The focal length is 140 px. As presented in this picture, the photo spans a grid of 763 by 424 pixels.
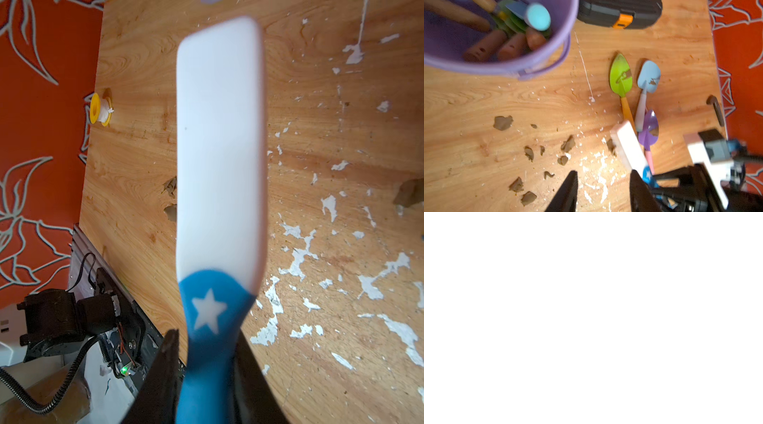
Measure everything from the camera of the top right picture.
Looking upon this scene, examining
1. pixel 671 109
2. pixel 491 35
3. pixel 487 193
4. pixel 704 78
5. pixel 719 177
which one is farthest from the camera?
pixel 704 78

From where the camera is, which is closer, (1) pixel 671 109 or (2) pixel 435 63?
(2) pixel 435 63

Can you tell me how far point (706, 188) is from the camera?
8.45 inches

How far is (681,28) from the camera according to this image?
0.47m

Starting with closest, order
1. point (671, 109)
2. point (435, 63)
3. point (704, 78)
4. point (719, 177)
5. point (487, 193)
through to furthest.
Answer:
1. point (435, 63)
2. point (719, 177)
3. point (487, 193)
4. point (671, 109)
5. point (704, 78)

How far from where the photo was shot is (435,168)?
271 mm

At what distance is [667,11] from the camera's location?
455 millimetres

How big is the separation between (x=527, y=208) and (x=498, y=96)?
229mm

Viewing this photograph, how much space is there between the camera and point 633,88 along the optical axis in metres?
0.41

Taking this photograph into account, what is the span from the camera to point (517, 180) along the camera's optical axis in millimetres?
308

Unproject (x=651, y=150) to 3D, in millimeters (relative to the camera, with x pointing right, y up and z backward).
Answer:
(177, -126, -421)

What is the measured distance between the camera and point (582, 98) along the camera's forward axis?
357mm

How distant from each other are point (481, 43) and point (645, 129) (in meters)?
0.40

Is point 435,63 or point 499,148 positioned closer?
point 435,63

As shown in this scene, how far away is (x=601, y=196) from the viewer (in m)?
0.37

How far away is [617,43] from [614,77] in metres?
0.10

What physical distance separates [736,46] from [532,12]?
2.488 feet

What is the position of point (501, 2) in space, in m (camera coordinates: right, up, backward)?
(-0.159, 0.170, -0.245)

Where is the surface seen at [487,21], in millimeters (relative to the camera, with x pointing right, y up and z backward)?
(-171, 127, -229)

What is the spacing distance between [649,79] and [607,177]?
28.7cm

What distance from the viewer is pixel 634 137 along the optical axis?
0.25 m

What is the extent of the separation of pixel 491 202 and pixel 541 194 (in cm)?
9.2

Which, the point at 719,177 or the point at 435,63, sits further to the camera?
the point at 719,177
